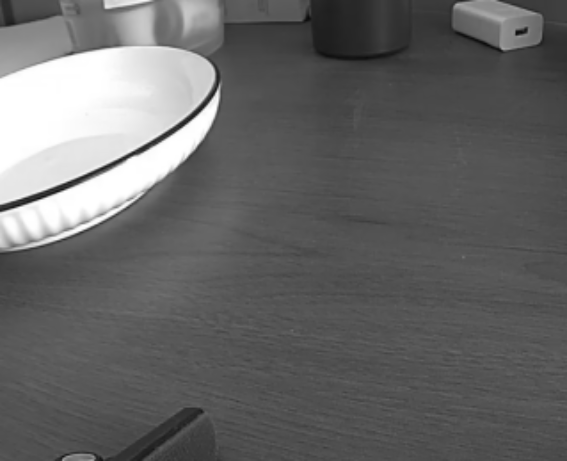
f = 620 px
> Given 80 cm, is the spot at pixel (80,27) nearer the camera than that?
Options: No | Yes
Yes
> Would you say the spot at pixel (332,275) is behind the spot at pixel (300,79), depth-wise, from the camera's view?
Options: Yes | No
No
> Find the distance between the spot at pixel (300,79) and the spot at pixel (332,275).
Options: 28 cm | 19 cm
19 cm
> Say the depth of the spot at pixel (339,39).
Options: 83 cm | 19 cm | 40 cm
40 cm
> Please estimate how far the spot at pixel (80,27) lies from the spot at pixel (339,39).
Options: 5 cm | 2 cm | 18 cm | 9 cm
18 cm
